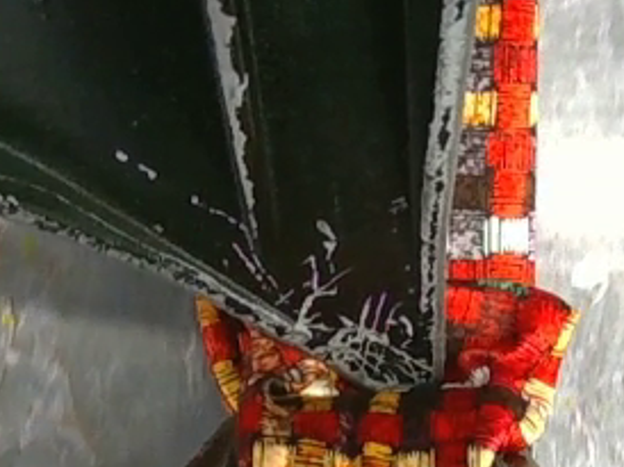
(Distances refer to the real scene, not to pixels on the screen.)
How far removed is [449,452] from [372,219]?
3.2cm

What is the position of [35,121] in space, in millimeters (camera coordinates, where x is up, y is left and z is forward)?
(11, 28, 96)

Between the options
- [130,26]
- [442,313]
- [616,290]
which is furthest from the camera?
[616,290]

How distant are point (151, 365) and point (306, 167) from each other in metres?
0.07

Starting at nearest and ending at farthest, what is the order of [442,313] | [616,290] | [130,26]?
[130,26], [442,313], [616,290]

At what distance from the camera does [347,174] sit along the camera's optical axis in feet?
0.34

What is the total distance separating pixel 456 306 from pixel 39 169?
5.8cm

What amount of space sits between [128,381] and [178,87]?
0.08 m

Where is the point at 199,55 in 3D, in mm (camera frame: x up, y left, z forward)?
(17, 11, 92)

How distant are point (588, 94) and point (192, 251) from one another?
0.280 ft

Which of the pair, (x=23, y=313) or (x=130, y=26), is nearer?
(x=130, y=26)

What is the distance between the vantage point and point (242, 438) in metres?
0.12

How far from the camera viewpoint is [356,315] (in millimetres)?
116

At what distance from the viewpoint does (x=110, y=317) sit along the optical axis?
15.8cm

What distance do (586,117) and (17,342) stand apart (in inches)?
4.22

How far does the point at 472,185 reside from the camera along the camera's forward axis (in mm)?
132

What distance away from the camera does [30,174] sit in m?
0.10

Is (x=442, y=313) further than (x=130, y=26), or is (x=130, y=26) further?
(x=442, y=313)

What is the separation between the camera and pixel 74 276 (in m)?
0.16

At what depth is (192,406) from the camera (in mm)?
156

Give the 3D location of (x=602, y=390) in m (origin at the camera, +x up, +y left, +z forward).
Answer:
(-0.028, -0.051, 0.153)

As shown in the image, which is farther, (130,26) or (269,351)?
(269,351)

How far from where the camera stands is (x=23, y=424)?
15.7 cm
